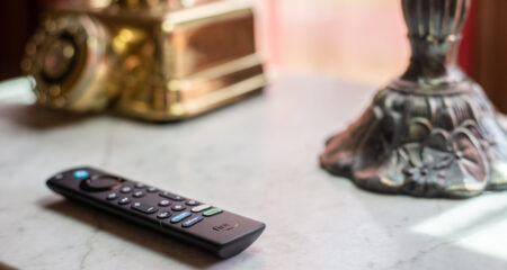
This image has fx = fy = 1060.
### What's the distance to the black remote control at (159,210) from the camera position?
23.9 in

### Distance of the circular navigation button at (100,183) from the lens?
25.5 in

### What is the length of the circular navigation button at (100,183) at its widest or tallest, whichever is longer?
1.0 in

